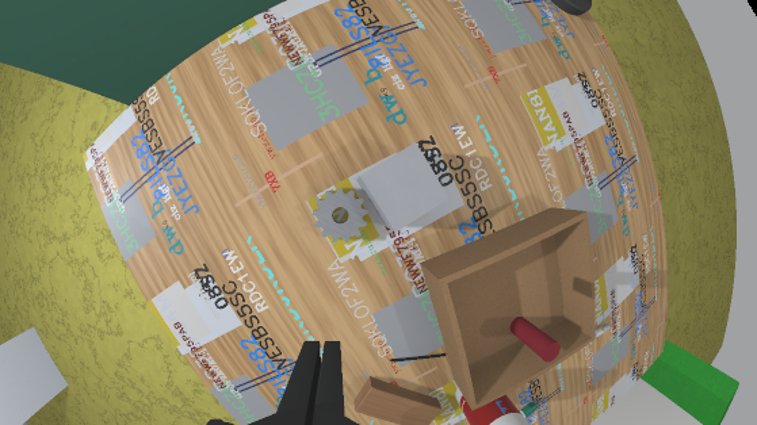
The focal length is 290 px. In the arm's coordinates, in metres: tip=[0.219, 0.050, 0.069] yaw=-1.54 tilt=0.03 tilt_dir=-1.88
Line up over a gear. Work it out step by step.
Gear: at (345, 226)
Spot straight below the gripper: (332, 265)
Gap right in the image ≈ 0.011 m
Gap up in the image ≈ 0.037 m
Image right, in the arm's axes = (cos(yaw), sin(yaw)) = (cos(-1.54), sin(-1.54)) = (0.031, -1.000)
Image up, in the arm's axes = (-sin(yaw), cos(yaw)) = (1.000, 0.031)
Move = gap right × image right + gap up × image up = 0.011 × (0.031, -1.000) + 0.037 × (1.000, 0.031) = (0.037, -0.010) m
New position = tip + move = (0.219, 0.050) + (0.037, -0.010) = (0.256, 0.040) m
Length of the move = √(0.037² + (-0.010)²) = 0.038 m
Lined up already (within 0.02 m)? 0.038 ≥ 0.02, so no
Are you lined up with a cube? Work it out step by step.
Cube: at (402, 188)
Spot straight below the gripper: (332, 265)
Gap right in the image ≈ 0.051 m
Gap up in the image ≈ 0.066 m
Image right, in the arm's axes = (cos(yaw), sin(yaw)) = (cos(-1.54), sin(-1.54)) = (0.031, -1.000)
Image up, in the arm's axes = (-sin(yaw), cos(yaw)) = (1.000, 0.031)
Move = gap right × image right + gap up × image up = 0.051 × (0.031, -1.000) + 0.066 × (1.000, 0.031) = (0.068, -0.049) m
New position = tip + move = (0.219, 0.050) + (0.068, -0.049) = (0.287, 0.001) m
Length of the move = √(0.068² + (-0.049)²) = 0.084 m
Lined up (within 0.02 m)? 0.084 ≥ 0.02, so no
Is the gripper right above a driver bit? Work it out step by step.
Driver bit: at (417, 358)
Spot straight below the gripper: (332, 265)
Gap right in the image ≈ 0.083 m
Gap up in the image ≈ -0.096 m
Image right, in the arm's axes = (cos(yaw), sin(yaw)) = (cos(-1.54), sin(-1.54)) = (0.031, -1.000)
Image up, in the arm's axes = (-sin(yaw), cos(yaw)) = (1.000, 0.031)
Move = gap right × image right + gap up × image up = 0.083 × (0.031, -1.000) + (-0.096) × (1.000, 0.031) = (-0.093, -0.086) m
New position = tip + move = (0.219, 0.050) + (-0.093, -0.086) = (0.126, -0.036) m
Length of the move = √((-0.093)² + (-0.086)²) = 0.127 m
Lined up (within 0.02 m)? 0.127 ≥ 0.02, so no
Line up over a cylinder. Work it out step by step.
Cylinder: at (535, 339)
Spot straight below the gripper: (332, 265)
Gap right in the image ≈ 0.187 m
Gap up in the image ≈ -0.063 m
Image right, in the arm's axes = (cos(yaw), sin(yaw)) = (cos(-1.54), sin(-1.54)) = (0.031, -1.000)
Image up, in the arm's axes = (-sin(yaw), cos(yaw)) = (1.000, 0.031)
Move = gap right × image right + gap up × image up = 0.187 × (0.031, -1.000) + (-0.063) × (1.000, 0.031) = (-0.057, -0.189) m
New position = tip + move = (0.219, 0.050) + (-0.057, -0.189) = (0.162, -0.139) m
Length of the move = √((-0.057)² + (-0.189)²) = 0.197 m
Lined up already (within 0.02 m)? 0.197 ≥ 0.02, so no
